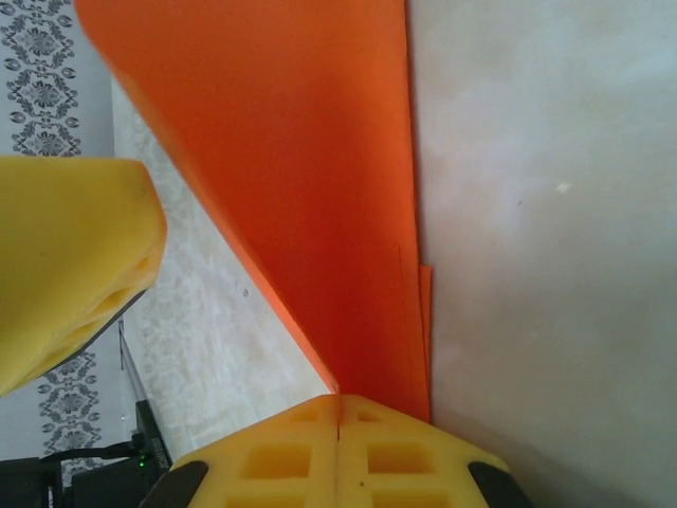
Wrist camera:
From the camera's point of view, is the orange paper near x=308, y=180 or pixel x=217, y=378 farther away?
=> Pixel x=217, y=378, it's more distant.
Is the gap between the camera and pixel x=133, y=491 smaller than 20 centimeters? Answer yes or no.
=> No
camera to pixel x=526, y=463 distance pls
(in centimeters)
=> It's roughly 6.6 centimeters from the lens.
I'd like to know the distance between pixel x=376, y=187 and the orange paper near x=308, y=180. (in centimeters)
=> Roughly 1.3 centimeters in a straight line.
